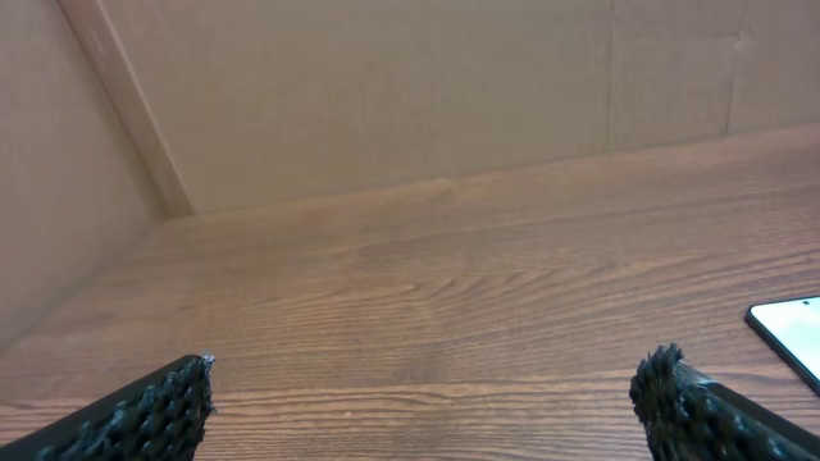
(1) The phone left of the gripper? Return a boolean.
Solution: False
(2) How far must you still advance to be level with the phone?
Solution: About 15.3 centimeters
